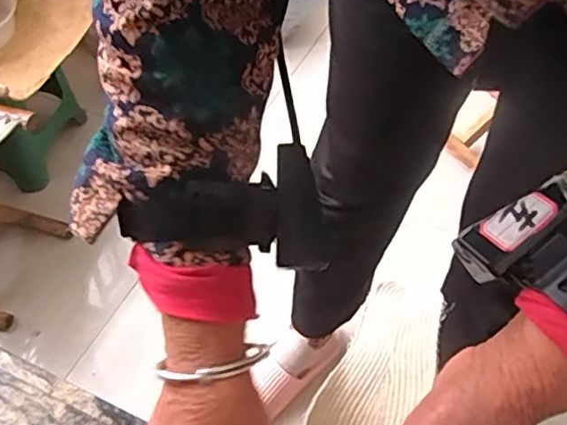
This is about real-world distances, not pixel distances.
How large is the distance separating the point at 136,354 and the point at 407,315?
2.356 feet

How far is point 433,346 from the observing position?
41.4cm

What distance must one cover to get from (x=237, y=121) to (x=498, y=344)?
0.588ft

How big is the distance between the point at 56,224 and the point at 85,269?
0.475ft

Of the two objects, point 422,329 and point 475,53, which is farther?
point 475,53

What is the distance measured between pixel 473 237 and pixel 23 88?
98.7cm

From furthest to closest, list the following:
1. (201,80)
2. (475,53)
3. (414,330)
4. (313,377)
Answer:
(313,377) > (475,53) > (414,330) > (201,80)

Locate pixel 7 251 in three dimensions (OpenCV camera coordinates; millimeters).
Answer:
(-548, 77, 1145)

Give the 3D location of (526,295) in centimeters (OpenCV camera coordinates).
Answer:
(12.3, 4.2, 31.4)

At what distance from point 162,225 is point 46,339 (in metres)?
0.83

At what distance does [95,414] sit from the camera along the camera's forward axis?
0.46m

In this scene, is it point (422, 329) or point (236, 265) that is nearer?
point (236, 265)

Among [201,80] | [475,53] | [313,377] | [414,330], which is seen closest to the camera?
[201,80]

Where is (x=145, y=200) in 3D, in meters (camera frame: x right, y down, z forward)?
(-0.071, -0.006, 0.303)

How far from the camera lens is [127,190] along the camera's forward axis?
30.2 cm

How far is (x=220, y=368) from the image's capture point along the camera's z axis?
0.30 metres

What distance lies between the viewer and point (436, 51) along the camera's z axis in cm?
49.3

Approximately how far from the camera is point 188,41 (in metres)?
0.28

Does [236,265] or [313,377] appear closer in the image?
[236,265]

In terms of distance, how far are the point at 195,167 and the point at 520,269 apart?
6.96 inches

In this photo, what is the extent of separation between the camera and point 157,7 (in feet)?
0.90

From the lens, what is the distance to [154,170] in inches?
11.67

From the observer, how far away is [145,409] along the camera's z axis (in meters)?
1.00
